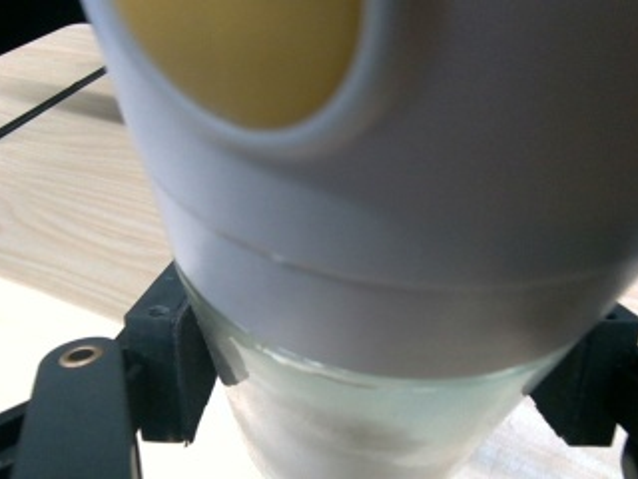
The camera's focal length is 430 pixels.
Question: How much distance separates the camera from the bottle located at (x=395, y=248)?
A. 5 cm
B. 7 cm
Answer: A. 5 cm

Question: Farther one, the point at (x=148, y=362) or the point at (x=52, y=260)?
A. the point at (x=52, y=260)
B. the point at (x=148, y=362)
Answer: A. the point at (x=52, y=260)

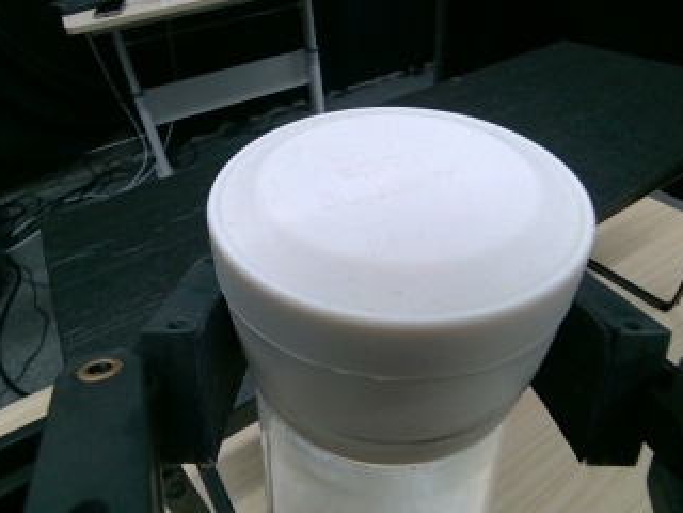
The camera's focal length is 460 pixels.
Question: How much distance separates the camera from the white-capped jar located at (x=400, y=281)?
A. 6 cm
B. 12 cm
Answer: A. 6 cm

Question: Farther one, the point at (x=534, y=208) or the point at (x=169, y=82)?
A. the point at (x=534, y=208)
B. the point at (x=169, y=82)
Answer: B. the point at (x=169, y=82)

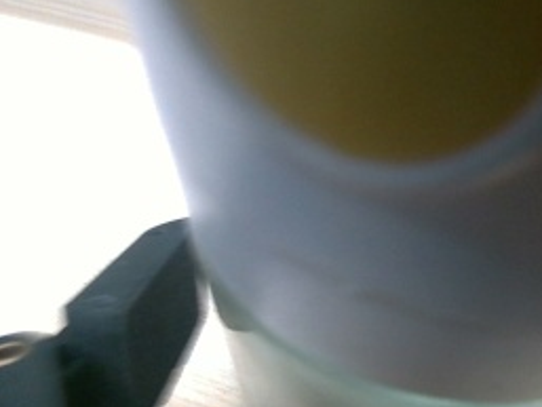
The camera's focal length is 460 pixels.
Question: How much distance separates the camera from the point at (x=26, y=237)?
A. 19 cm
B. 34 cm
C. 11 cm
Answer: A. 19 cm

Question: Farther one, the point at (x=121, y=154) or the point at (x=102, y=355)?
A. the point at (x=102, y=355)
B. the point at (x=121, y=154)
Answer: B. the point at (x=121, y=154)

